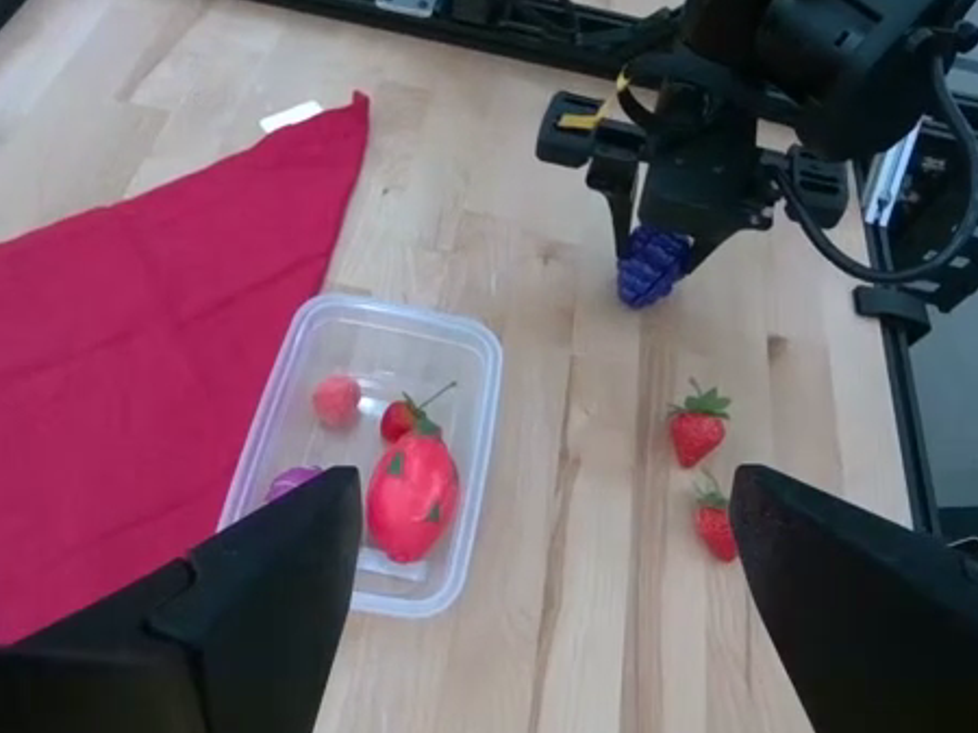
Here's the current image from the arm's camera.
how far to strafe and how far to raise or lower to aim at the tiny strawberry at pixel [711, 514]
A rough figure will do.
12 cm right; 16 cm down
how far in front of the tool tip is the tiny strawberry at pixel [711, 514], along the approach
A rough figure will do.
27 cm
In the left-right direction, how far is the red strawberry at pixel [696, 418] from the fingers? A rough figure will do.
12 cm right
In the approach direction, what's the distance between the fingertips and the red strawberry at pixel [696, 418]? A rough figure will do.
30 cm
